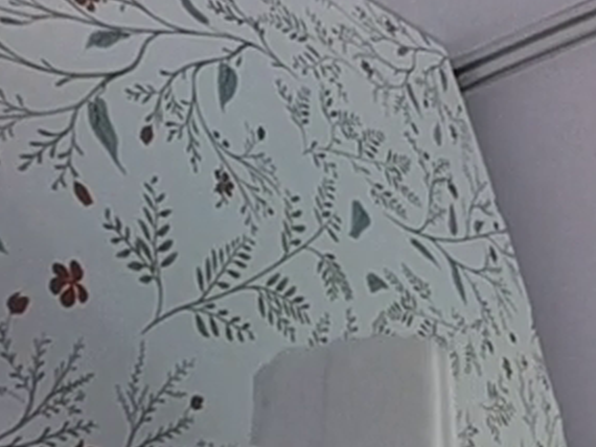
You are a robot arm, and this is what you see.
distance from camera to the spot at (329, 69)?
18.1 in
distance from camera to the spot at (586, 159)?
26.5 in
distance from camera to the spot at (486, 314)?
21.3 in
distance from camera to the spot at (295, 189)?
14.8 in
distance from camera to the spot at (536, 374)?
23.2 in
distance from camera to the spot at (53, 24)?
10.7 in
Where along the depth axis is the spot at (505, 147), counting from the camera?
28.6 in
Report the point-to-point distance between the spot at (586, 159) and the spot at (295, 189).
16.4 in
